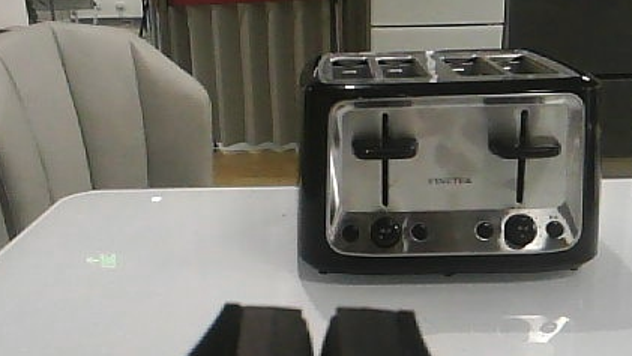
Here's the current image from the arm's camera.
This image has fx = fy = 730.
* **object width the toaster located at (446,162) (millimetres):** 249
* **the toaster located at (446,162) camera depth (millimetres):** 623
